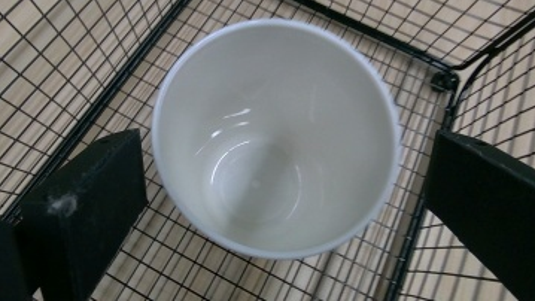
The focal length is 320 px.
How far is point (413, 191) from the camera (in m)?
0.199
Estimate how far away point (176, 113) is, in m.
0.107
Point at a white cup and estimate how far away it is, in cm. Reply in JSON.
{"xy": [274, 133], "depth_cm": 18.1}
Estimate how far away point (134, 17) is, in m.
0.235
